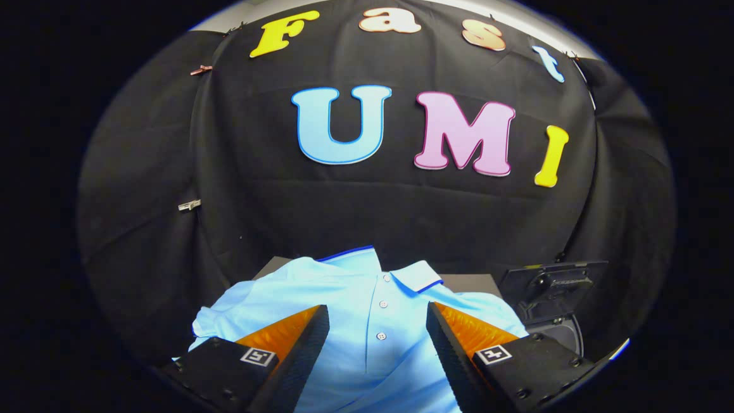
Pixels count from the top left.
Input: If I'm looking through this camera, how far away is the black draped cloth wall seen at column 374, row 213 (centimetres)? Just the number.
Output: 73.9
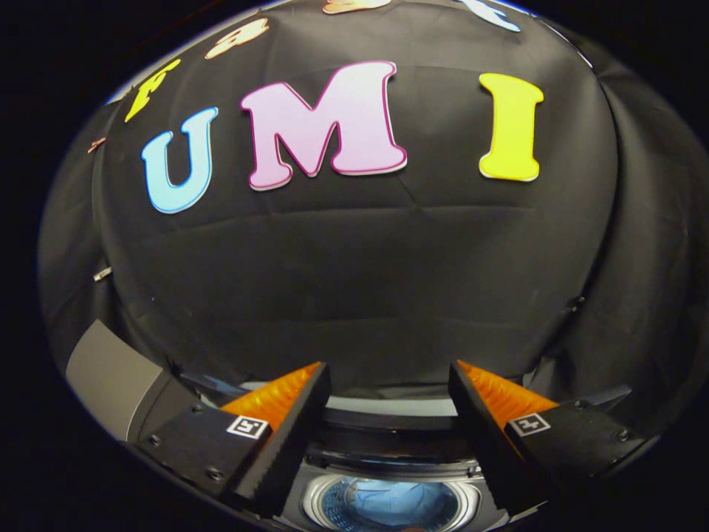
Input: If I'm looking through this camera, how far away is the point at column 498, row 128 (centimetres)? Just the number.
Output: 36.2
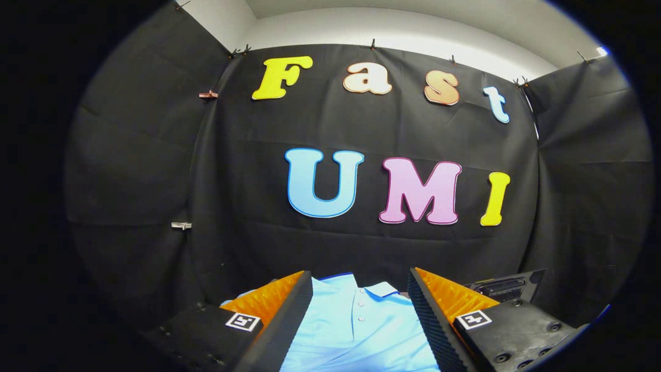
Input: If I'm looking through this camera, how far away is the point at column 309, row 164 (centimetres)? Just the number.
Output: 81.5
